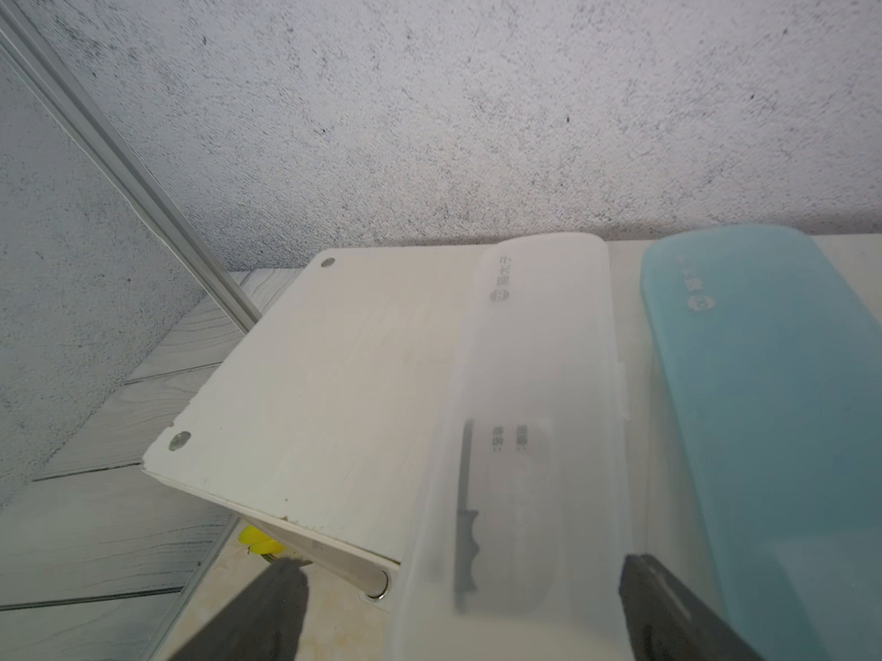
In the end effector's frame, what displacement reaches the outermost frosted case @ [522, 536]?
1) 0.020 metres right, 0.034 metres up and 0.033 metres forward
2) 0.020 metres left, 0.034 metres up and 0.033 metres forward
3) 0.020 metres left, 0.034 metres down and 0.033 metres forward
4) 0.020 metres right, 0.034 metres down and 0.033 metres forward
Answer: 4) 0.020 metres right, 0.034 metres down and 0.033 metres forward
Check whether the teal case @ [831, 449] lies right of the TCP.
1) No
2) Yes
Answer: 2) Yes
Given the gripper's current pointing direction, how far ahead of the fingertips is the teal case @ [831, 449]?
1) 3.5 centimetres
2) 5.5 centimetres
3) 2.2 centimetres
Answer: 1) 3.5 centimetres
